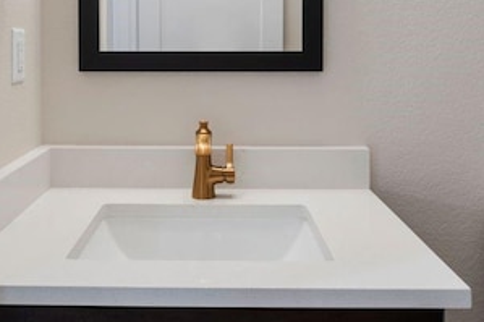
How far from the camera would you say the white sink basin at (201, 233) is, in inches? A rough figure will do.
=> The z-distance from the camera to the white sink basin at (201, 233) is 64 inches.
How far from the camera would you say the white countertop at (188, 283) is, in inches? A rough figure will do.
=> The z-distance from the camera to the white countertop at (188, 283) is 48 inches.
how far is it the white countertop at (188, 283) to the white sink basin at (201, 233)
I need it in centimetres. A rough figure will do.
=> The 3D distance between the white countertop at (188, 283) and the white sink basin at (201, 233) comes to 41 centimetres.
